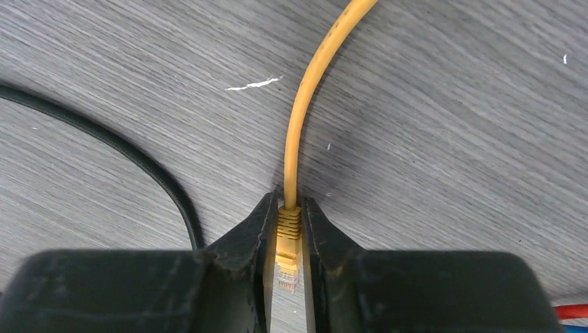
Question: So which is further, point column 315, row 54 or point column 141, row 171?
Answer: point column 141, row 171

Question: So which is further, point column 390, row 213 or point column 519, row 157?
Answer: point column 390, row 213

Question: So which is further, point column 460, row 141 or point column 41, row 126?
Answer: point column 41, row 126

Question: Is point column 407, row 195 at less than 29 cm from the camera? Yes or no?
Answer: yes

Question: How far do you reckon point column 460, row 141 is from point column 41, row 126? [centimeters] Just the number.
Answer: 20.7

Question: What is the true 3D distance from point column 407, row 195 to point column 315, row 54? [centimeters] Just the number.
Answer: 7.7

